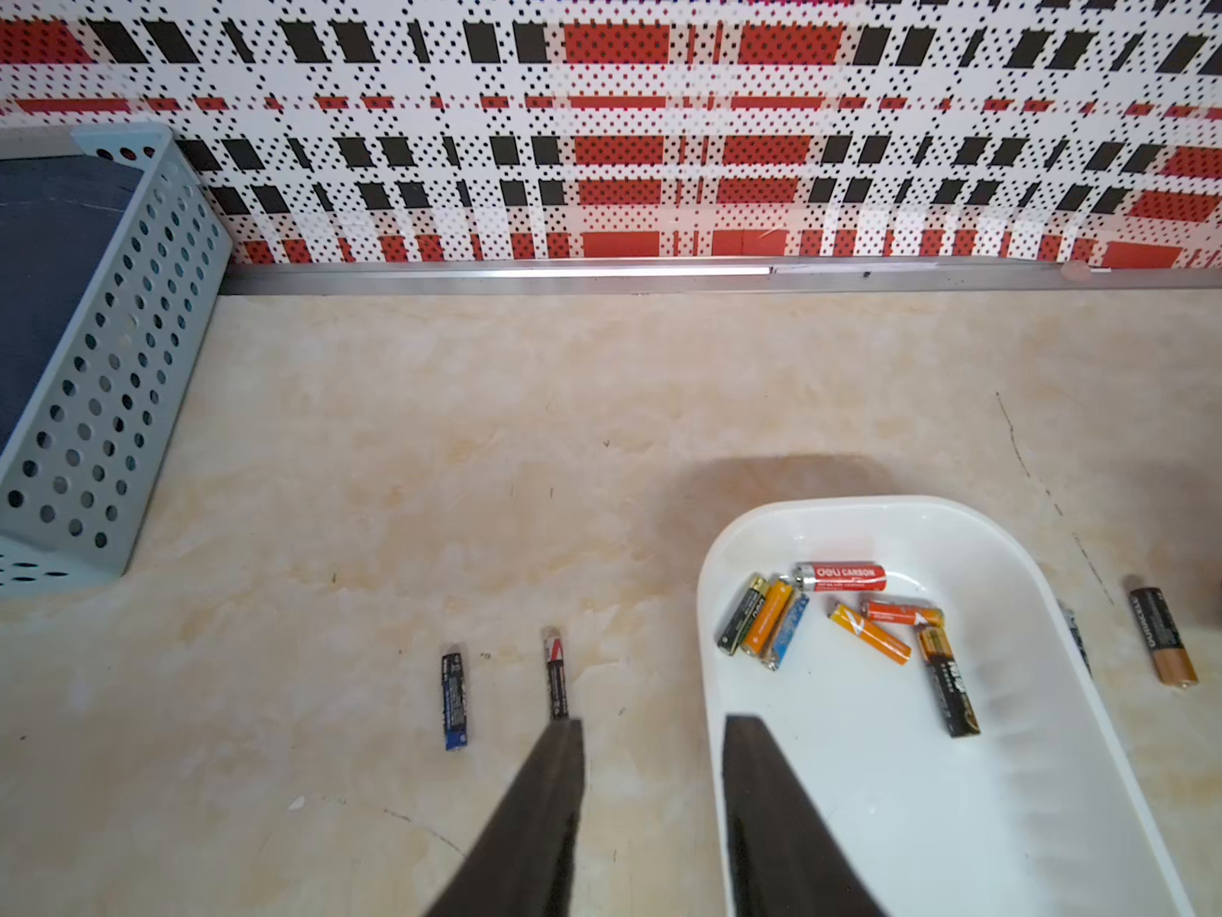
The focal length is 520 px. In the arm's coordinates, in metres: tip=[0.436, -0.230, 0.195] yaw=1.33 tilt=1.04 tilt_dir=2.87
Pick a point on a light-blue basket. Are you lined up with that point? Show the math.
Light-blue basket: pixel (67, 397)
Going straight down, the gripper lands at: (633, 783)
Gap right in the picture ~ -0.296 m
Gap up in the picture ~ 0.158 m
Picture right, in the arm's axes = (cos(yaw), sin(yaw)) = (cos(1.33), sin(1.33)) = (0.238, 0.971)
Picture up, in the arm's axes = (-sin(yaw), cos(yaw)) = (-0.971, 0.238)
Move = gap right * picture right + gap up * picture up = -0.296 * (0.238, 0.971) + 0.158 * (-0.971, 0.238) = (-0.224, -0.250) m
Target = tip + move = (0.436, -0.230) + (-0.224, -0.250) = (0.212, -0.480) m
Distance to move = sqrt((-0.224)**2 + (-0.250)**2) = 0.336 m
Lined up (within 0.02 m)? 0.336 >= 0.02, so no
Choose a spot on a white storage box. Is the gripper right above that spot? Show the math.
White storage box: pixel (942, 793)
Going straight down, the gripper lands at: (633, 783)
Gap right in the picture ~ 0.153 m
Gap up in the picture ~ -0.005 m
Picture right, in the arm's axes = (cos(yaw), sin(yaw)) = (cos(1.33), sin(1.33)) = (0.238, 0.971)
Picture up, in the arm's axes = (-sin(yaw), cos(yaw)) = (-0.971, 0.238)
Move = gap right * picture right + gap up * picture up = 0.153 * (0.238, 0.971) + (-0.005) * (-0.971, 0.238) = (0.041, 0.147) m
Target = tip + move = (0.436, -0.230) + (0.041, 0.147) = (0.477, -0.083) m
Distance to move = sqrt(0.041**2 + 0.147**2) = 0.153 m
Lined up (within 0.02 m)? 0.153 >= 0.02, so no
